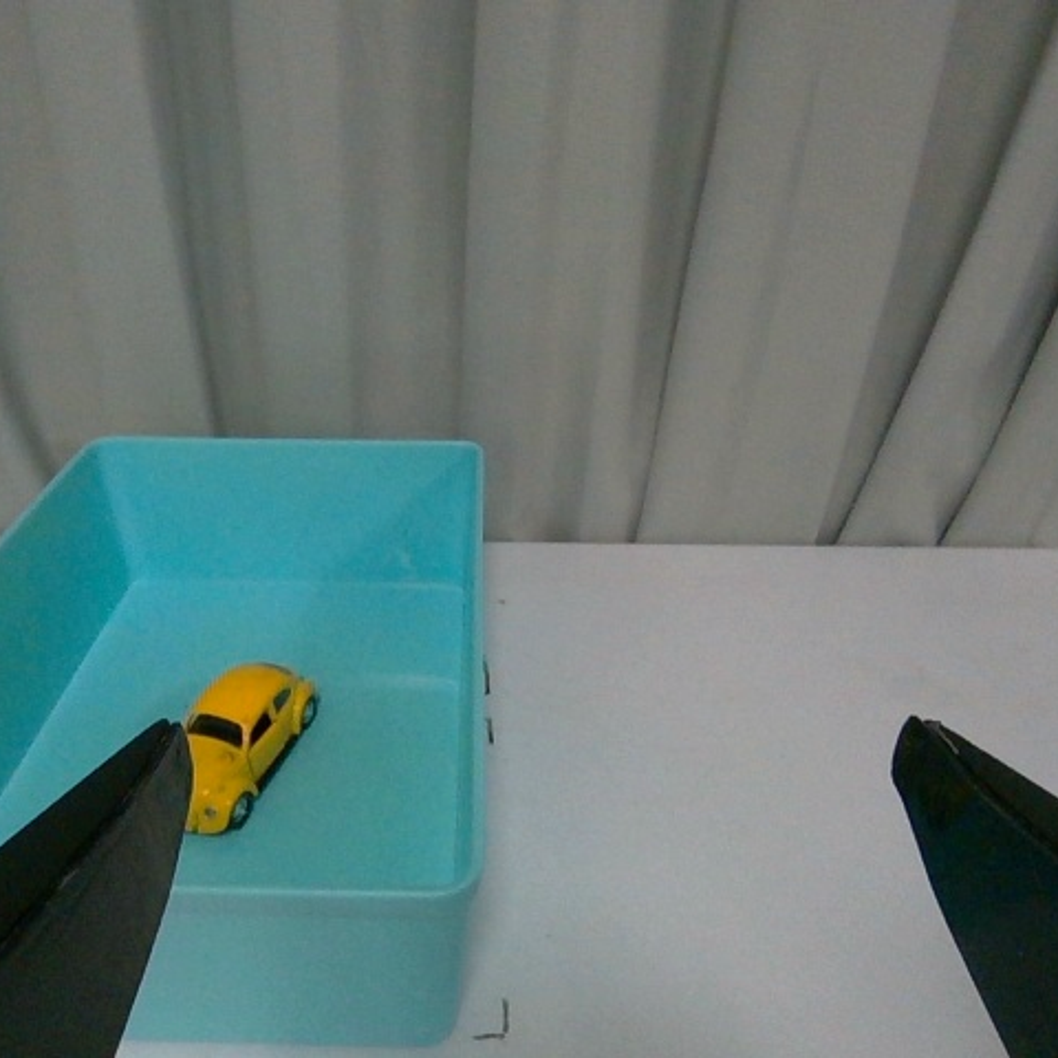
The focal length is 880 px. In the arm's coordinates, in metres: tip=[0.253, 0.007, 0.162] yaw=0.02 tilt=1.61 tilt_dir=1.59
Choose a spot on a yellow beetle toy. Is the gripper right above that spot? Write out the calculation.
Yellow beetle toy: pixel (247, 737)
Where the gripper would land: below the image
Offset right in the image ≈ -0.097 m
Offset up in the image ≈ 0.240 m
Image right, in the arm's axes = (cos(yaw), sin(yaw)) = (cos(0.02), sin(0.02)) = (1.000, 0.020)
Image up, in the arm's axes = (-sin(yaw), cos(yaw)) = (-0.020, 1.000)
Move = offset right · image right + offset up · image up = -0.097 · (1.000, 0.020) + 0.240 · (-0.020, 1.000) = (-0.102, 0.238) m
Target = tip + move = (0.253, 0.007) + (-0.102, 0.238) = (0.151, 0.245) m
Length of the move = √((-0.102)² + 0.238²) = 0.259 m
Lined up (within 0.02 m)? 0.259 ≥ 0.02, so no
